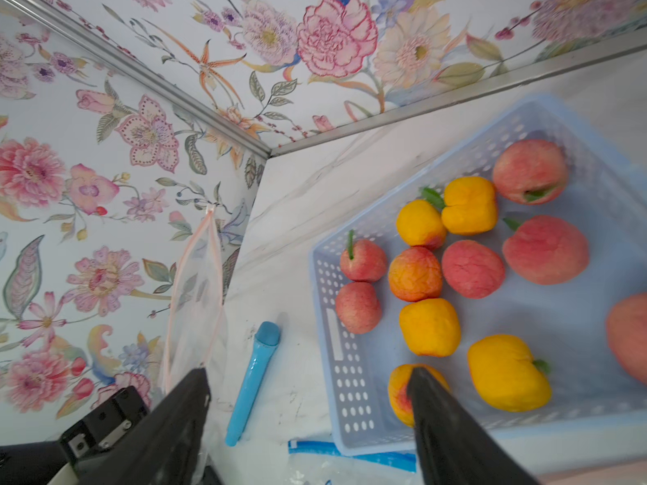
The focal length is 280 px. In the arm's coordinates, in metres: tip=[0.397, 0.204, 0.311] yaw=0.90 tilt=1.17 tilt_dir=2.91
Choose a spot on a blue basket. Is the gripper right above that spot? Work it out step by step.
Blue basket: at (592, 389)
Going straight down, the gripper lands at: (498, 396)
Error right in the picture ≈ 0.062 m
Error up in the picture ≈ 0.006 m
Picture right, in the arm's axes = (cos(yaw), sin(yaw)) = (cos(0.90), sin(0.90)) = (0.622, 0.783)
Picture up, in the arm's axes = (-sin(yaw), cos(yaw)) = (-0.783, 0.622)
Move = error right × picture right + error up × picture up = 0.062 × (0.622, 0.783) + 0.006 × (-0.783, 0.622) = (0.034, 0.052) m
Goal = tip + move = (0.397, 0.204) + (0.034, 0.052) = (0.431, 0.256) m
Length of the move = √(0.034² + 0.052²) = 0.062 m
Lined up (within 0.02 m)? 0.062 ≥ 0.02, so no
